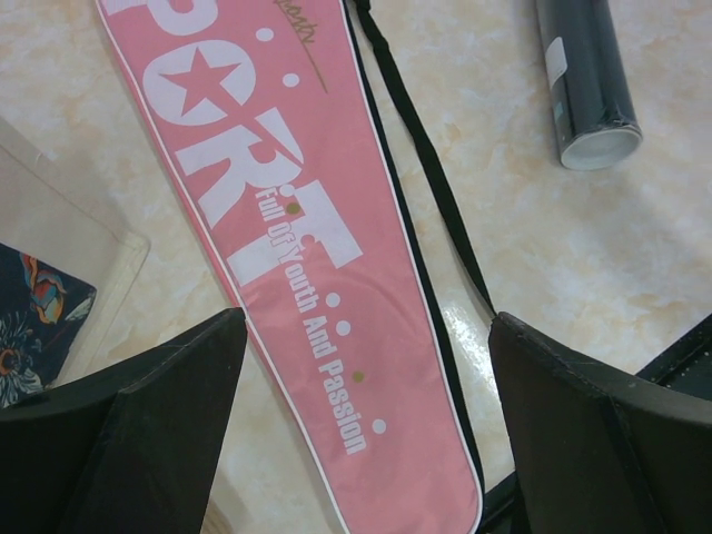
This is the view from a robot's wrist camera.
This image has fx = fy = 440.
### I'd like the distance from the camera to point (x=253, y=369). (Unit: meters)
0.349 m

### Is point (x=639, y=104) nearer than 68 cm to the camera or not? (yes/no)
yes

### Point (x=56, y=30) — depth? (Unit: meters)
0.438 m

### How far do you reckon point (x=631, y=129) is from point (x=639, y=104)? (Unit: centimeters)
12.4 cm

